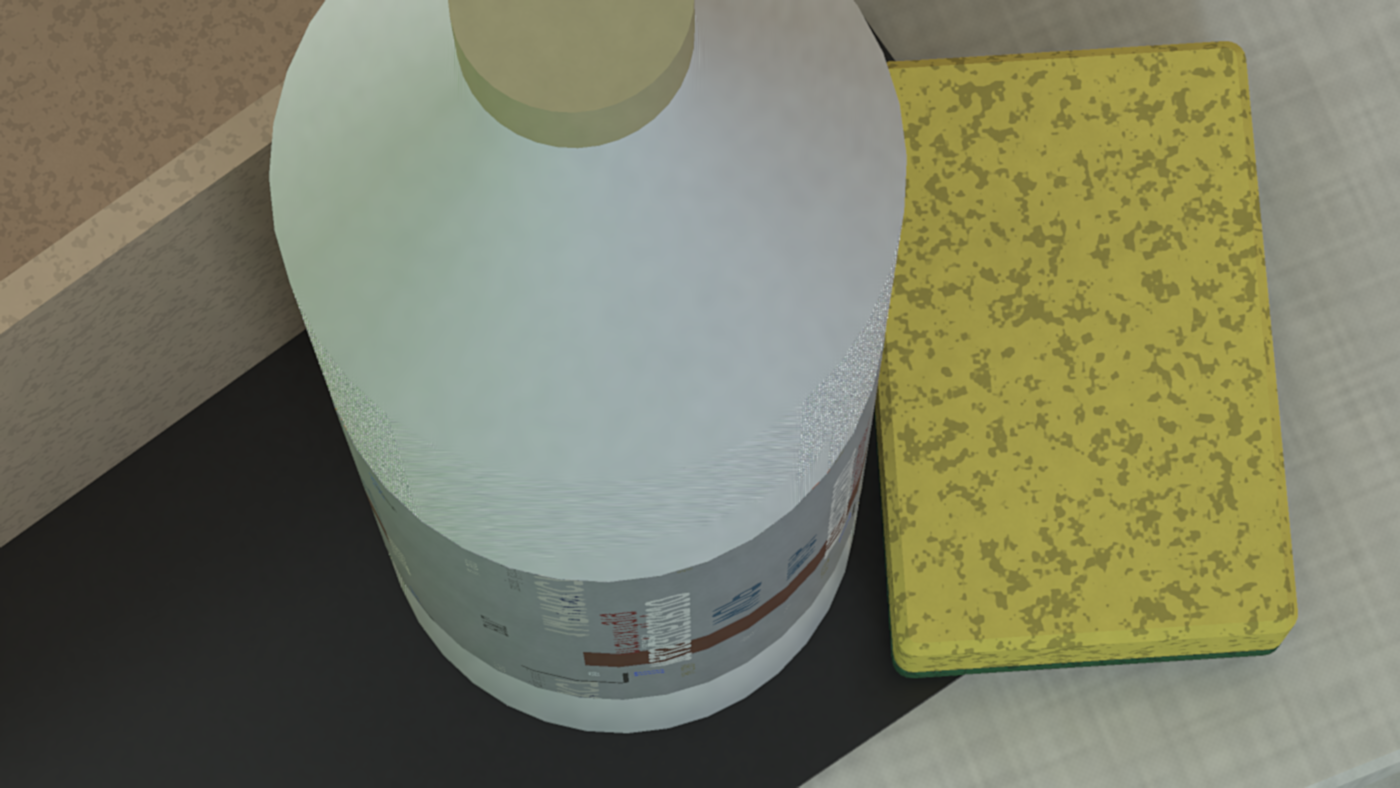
Which one's further back, the bottle at (599, 324) or the sponge at (1081, 368)?

The sponge

Let me check the distance from the sponge at (1081, 368) to the bottle at (599, 324).

25.1 cm

I need to know: is the surface at (958, 272) nearer the camera than the surface at (408, 137) is?

No

What's the camera's distance to the surface at (1335, 204)?

88.0 cm

Tell me the distance between the surface at (121, 453) and the surface at (408, 137).

27.7 cm

Going by depth from the camera, is the surface at (290, 320) the nearer one relative to the surface at (826, 443)?

No

Distance of the surface at (1301, 171) from the lens?

88.2 cm

